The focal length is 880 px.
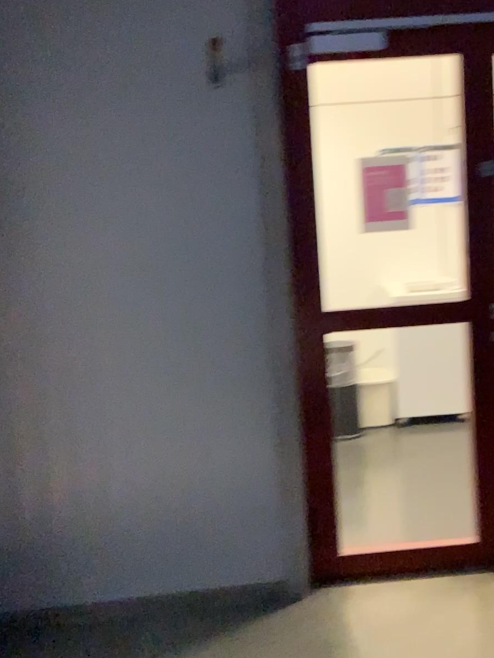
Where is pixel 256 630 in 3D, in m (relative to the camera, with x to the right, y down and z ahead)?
(0.04, 1.10, 3.24)

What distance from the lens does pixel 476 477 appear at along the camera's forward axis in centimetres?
358

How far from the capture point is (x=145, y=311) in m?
3.29

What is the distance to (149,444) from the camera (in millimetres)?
3369

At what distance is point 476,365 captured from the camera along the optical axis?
3474 mm

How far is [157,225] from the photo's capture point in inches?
128

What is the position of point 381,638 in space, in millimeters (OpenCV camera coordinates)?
(471, 1084, 3100)

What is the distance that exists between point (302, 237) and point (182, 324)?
56 cm

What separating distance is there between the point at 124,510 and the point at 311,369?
2.92 feet

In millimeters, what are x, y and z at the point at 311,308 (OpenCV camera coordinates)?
(248, -83, 3393)

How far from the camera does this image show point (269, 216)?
10.7 ft

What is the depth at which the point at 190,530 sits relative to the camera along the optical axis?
3429 millimetres

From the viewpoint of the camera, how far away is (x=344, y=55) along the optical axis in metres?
3.23

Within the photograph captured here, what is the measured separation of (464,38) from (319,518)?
6.38 ft

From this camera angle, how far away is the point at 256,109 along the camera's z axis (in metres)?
3.19

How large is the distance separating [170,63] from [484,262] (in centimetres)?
142
